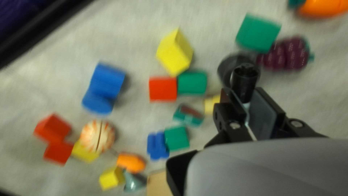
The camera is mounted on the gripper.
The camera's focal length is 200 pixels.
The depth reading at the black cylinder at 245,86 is 14.7 cm.
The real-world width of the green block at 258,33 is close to 4.6 cm.
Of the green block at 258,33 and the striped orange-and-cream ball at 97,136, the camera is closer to the green block.
